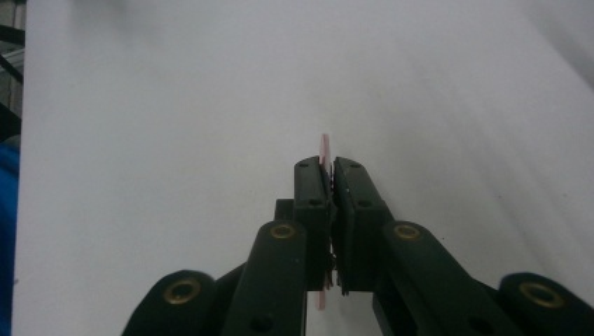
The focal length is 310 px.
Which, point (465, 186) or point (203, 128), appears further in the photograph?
point (203, 128)

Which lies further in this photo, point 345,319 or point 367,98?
point 367,98

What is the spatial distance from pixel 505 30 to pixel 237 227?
17.2cm

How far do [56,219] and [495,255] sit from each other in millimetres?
200

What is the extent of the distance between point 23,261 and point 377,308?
0.164m

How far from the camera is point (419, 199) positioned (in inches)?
5.21

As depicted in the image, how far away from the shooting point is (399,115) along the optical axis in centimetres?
14.9

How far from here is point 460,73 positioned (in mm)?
154

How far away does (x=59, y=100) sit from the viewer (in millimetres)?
178

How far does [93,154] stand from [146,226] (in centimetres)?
5.4

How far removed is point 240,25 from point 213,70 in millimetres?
35

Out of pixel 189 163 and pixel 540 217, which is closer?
pixel 540 217

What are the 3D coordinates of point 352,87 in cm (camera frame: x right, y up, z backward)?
(2.9, 4.2, -15.8)

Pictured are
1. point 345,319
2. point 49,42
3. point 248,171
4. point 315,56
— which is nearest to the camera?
point 345,319

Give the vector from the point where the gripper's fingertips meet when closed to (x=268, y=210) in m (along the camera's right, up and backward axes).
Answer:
(-0.021, -0.011, -0.026)

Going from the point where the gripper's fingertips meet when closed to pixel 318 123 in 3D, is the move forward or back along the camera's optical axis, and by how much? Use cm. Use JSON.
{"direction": "forward", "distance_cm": 4.0}

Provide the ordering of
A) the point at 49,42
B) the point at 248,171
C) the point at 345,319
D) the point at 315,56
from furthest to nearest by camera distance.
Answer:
the point at 49,42 → the point at 315,56 → the point at 248,171 → the point at 345,319

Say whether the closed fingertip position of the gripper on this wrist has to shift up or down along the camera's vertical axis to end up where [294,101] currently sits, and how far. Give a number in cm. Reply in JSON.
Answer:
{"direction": "up", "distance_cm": 4.3}

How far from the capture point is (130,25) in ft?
0.639

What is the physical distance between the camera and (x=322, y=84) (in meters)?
0.161

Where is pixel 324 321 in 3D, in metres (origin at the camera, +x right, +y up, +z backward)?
(0.011, -0.060, -0.119)

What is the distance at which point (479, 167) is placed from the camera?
13.5 cm

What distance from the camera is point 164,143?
158mm

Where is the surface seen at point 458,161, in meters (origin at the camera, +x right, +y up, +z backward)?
(0.074, 0.003, -0.137)

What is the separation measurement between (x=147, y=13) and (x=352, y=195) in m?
0.193

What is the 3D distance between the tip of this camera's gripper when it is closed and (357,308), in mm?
50

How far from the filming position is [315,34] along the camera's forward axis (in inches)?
6.86
